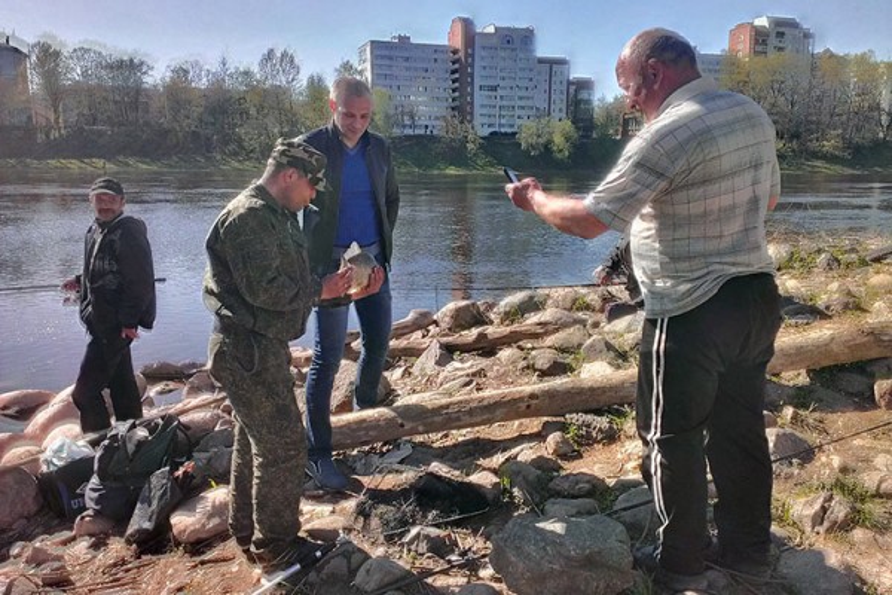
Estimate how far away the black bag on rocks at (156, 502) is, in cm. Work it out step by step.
Endpoints: (172, 470), (131, 545)
True size ≈ 42.5 cm
Size in pixels = √((172 - 131)² + (545 - 470)²) = 85 px
Focal length ≈ 750 px
Depth = focal length × true size / size in pixels = 750 × 42.5 / 85 = 375.0 cm
